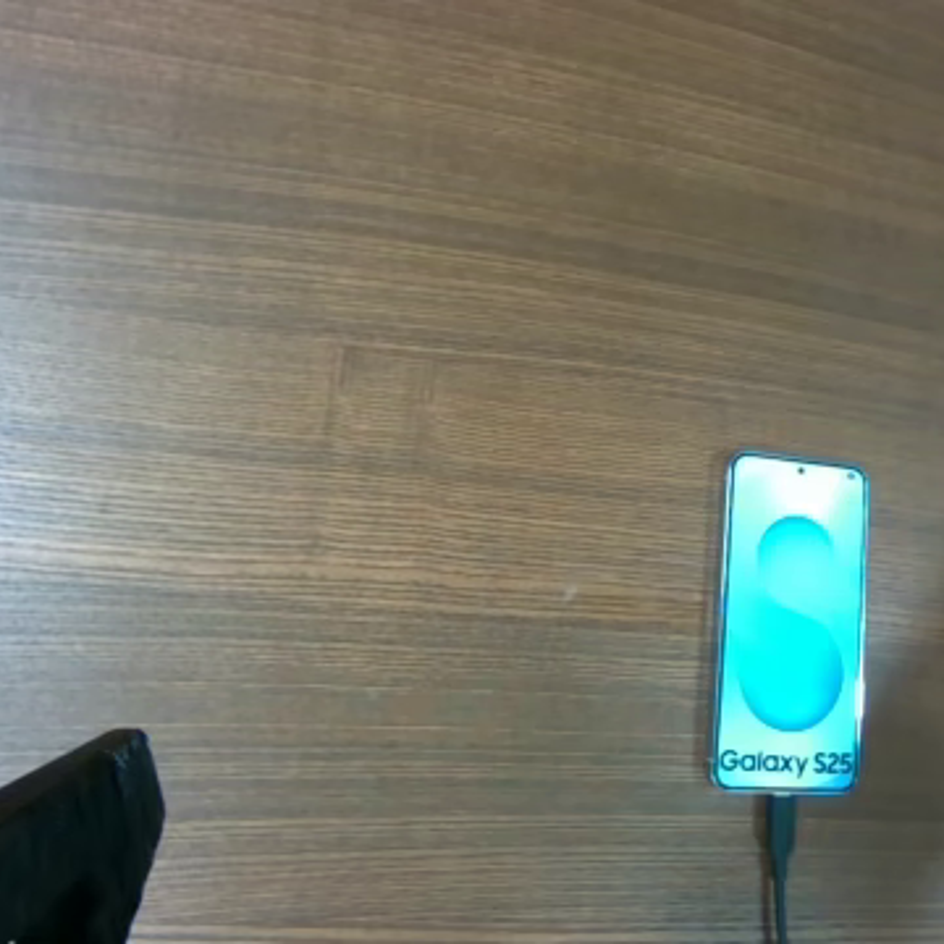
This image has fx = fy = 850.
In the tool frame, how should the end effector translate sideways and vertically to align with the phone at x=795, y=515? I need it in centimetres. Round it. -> Right: 10 centimetres; down: 11 centimetres
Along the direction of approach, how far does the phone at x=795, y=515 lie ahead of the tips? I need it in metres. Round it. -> 0.27 metres
